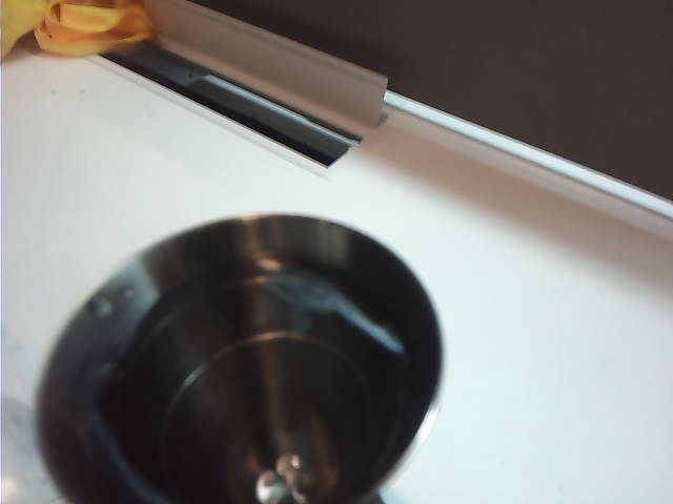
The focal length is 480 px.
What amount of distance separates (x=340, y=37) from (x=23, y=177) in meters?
0.335

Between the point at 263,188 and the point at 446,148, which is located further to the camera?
the point at 446,148

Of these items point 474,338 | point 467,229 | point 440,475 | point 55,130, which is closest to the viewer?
point 440,475

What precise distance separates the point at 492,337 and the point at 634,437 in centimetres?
10.1

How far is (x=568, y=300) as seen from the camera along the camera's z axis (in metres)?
0.367

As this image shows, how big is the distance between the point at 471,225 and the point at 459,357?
0.136m

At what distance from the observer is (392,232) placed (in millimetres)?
405

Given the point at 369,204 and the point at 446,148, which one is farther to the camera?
the point at 446,148

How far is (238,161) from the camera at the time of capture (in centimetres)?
46.0

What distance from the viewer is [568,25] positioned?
0.382m

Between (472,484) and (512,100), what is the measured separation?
334mm

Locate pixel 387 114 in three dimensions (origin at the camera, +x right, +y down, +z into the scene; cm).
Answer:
(5.0, -15.1, 53.3)

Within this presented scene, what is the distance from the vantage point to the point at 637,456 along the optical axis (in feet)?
0.944

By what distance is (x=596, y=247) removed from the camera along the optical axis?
40.9 centimetres

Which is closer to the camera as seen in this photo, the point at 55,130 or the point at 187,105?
the point at 55,130

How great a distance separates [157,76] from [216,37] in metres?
0.085

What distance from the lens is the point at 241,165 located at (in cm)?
45.5

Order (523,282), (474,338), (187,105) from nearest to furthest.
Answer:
(474,338), (523,282), (187,105)

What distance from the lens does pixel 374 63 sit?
507 mm

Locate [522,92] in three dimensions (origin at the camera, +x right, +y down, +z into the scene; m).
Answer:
(0.163, -0.143, 0.436)

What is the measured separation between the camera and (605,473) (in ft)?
0.919

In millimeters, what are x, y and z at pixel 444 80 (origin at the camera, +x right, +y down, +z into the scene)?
(100, -168, 473)

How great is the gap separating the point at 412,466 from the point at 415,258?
16.4 cm
